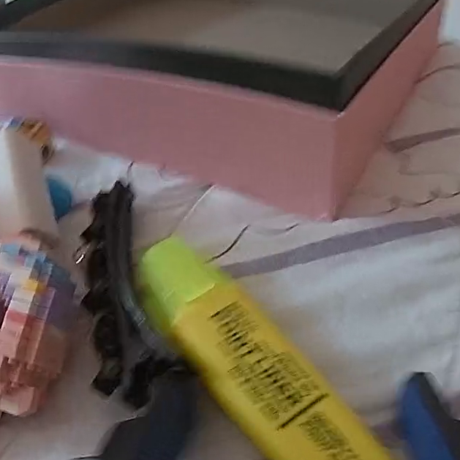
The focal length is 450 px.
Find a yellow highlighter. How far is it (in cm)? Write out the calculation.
Pixel: (267, 387)
Endpoints: (227, 414), (298, 350)
Span in pixels = √((298 - 227)² + (414 - 350)²) = 96 px
Physical span ≈ 2.4 cm
Depth = focal length × physical span / span in pixels = 450 × 2.4 / 96 = 11.2 cm
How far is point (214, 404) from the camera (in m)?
0.120
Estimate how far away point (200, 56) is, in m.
0.146
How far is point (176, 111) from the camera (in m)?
0.165
